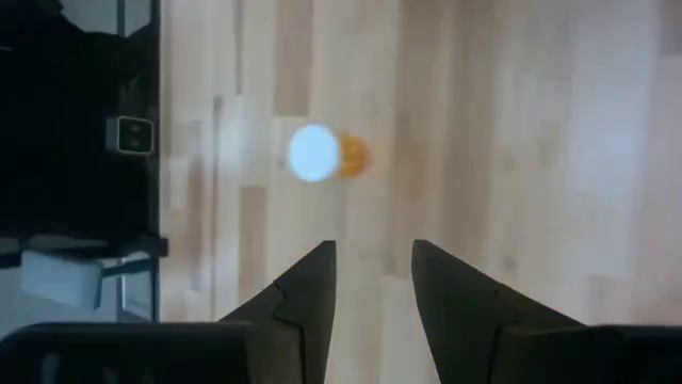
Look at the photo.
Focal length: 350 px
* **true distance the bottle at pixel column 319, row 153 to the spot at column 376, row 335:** 18.0 cm
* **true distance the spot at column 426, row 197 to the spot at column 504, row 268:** 8.2 cm
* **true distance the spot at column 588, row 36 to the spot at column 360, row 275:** 25.9 cm
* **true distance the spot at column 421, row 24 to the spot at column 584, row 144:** 15.9 cm
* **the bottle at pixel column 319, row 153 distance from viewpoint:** 26.8 cm
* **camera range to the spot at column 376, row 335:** 32.4 cm
